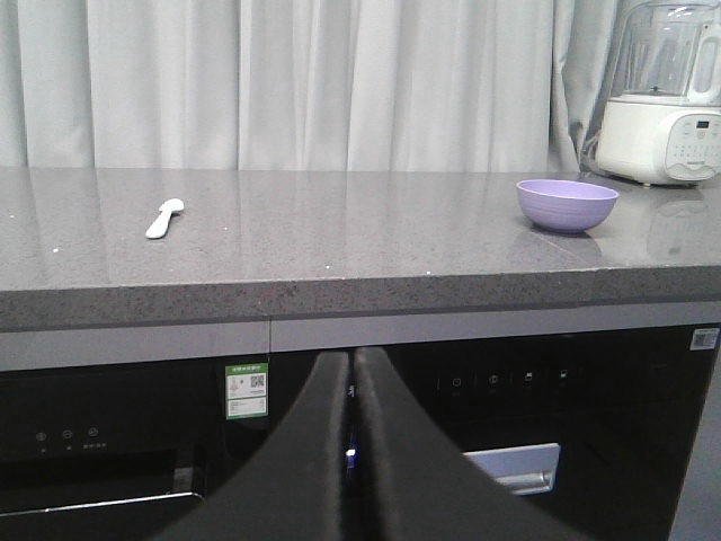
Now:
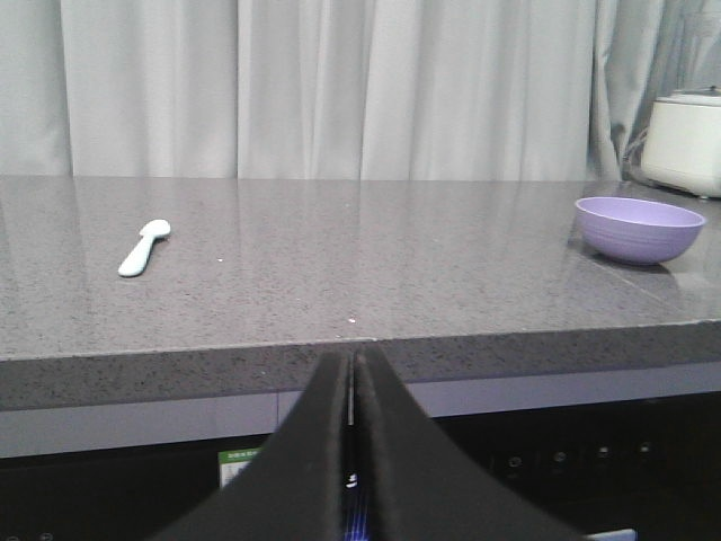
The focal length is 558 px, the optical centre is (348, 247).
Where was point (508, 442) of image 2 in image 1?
[451, 365]
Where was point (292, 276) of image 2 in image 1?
[282, 239]
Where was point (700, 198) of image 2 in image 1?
[644, 186]
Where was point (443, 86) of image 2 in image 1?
[419, 88]
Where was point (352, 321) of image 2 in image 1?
[327, 267]
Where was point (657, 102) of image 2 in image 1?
[609, 101]
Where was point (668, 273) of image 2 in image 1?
[589, 238]
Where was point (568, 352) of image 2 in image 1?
[493, 291]
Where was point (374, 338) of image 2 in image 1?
[343, 278]
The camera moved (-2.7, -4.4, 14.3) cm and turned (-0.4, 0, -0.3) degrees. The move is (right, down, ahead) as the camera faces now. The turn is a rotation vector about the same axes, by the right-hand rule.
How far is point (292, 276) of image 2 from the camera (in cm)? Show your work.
In image 1: (282, 239)
Lens distortion: small
Corrected for the turn = (282, 239) rotated by (0.4, 0, 0.3) degrees = (282, 235)
Disparity in y = 235 - 276 = -41 px
Pixels from centre = 235 - 247 = -12 px
Depth = (focal length * move down - pixels from centre * move ahead) / disparity = (558 * (-4.4) - (-12) * 14.3) / (-41) = (-2455.2 - (-171.6)) / (-41) = -2283.6 / (-41) = 55.7 cm
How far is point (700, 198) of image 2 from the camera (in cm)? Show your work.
In image 1: (644, 186)
Lens distortion: small
Corrected for the turn = (644, 186) rotated by (0.4, 0, 0.3) degrees = (645, 184)
Disparity in x = 645 - 700 = -55 px
Pixels from centre = 645 - 348 = 297 px
Depth = (focal length * move right - pixels from centre * move ahead) / disparity = (558 * (-2.7) - 297 * 14.3) / (-55) = (-1506.6 - 4247.1) / (-55) = -5753.7 / (-55) = 104.6 cm
